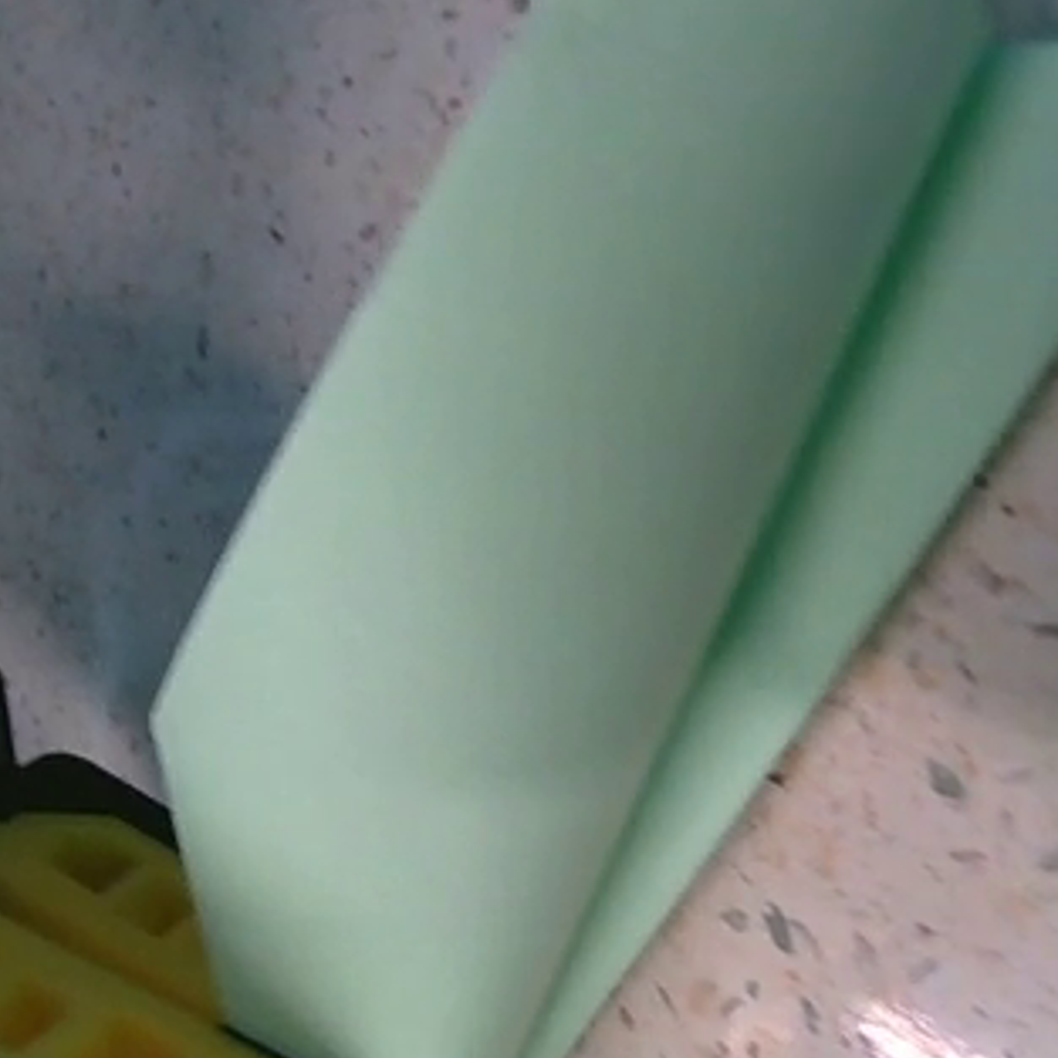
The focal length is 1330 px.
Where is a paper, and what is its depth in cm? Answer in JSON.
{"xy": [758, 241], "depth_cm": 10.7}
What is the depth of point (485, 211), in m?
0.106
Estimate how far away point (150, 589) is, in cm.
23.5
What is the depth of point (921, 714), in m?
0.124
